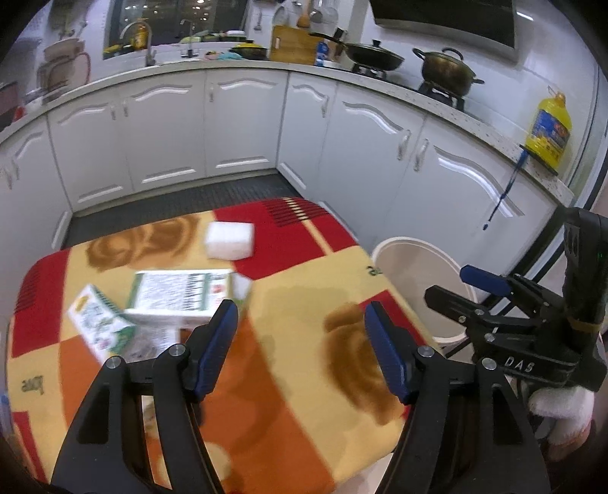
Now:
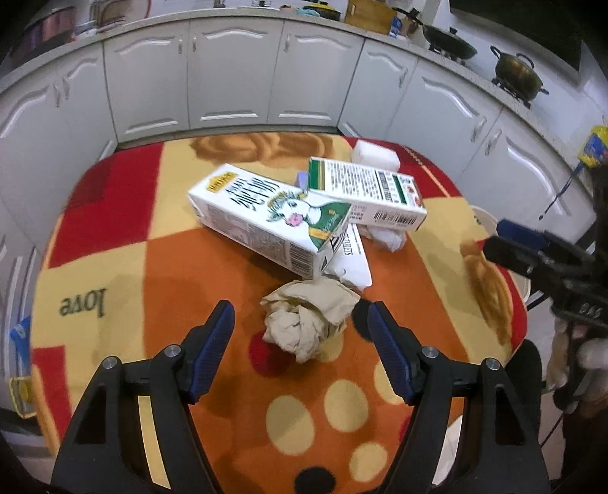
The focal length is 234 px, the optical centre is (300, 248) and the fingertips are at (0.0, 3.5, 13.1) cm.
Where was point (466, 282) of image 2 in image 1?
[324, 363]
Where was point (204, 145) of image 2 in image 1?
[94, 250]
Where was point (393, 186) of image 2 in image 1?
[198, 289]
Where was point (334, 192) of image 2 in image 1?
[141, 309]
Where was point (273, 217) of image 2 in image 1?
[95, 341]
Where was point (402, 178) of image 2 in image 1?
[216, 274]
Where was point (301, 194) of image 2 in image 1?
[112, 320]
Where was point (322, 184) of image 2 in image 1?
[135, 302]
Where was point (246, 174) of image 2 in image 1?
[94, 296]
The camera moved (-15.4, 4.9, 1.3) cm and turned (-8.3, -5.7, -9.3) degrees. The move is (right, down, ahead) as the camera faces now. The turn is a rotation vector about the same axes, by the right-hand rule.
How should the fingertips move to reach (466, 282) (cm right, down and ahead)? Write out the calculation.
In image 1: (324, 363)
Lens distortion: too large to triangulate
Depth ≈ 21.1 cm
Right of the camera ≈ 18.4 cm
Down from the camera ≈ 3.8 cm
From the fingertips = (right, down, depth) − fingertips = (18.4, 3.8, 21.1) − (0.0, 3.5, 13.1) = (18.4, 0.3, 8.0) cm
Between the fingers? no
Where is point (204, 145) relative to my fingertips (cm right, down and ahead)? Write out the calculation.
In image 1: (94, 250)
Lens distortion: too large to triangulate
Depth ≈ 26.1 cm
Right of the camera ≈ -12.3 cm
Down from the camera ≈ -13.2 cm
From the fingertips = (right, down, depth) − fingertips = (-12.3, -13.2, 26.1) − (0.0, 3.5, 13.1) = (-12.3, -16.7, 13.0) cm
Between the fingers? no
